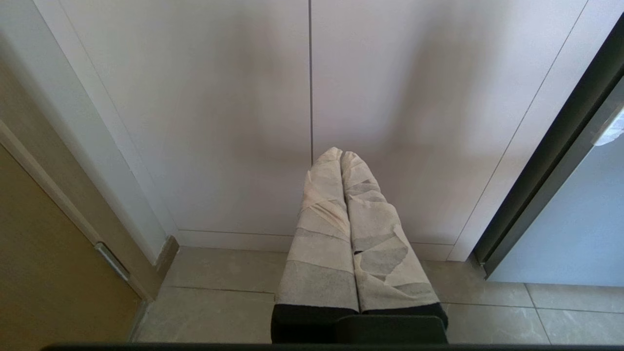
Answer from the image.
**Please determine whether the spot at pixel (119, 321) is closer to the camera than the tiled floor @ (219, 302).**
Yes.

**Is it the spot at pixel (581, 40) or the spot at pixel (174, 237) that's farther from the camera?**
spot at pixel (174, 237)

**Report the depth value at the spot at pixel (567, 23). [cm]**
55.9

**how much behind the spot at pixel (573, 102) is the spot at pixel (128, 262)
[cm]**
16.5

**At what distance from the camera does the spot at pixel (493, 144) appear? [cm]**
75.2

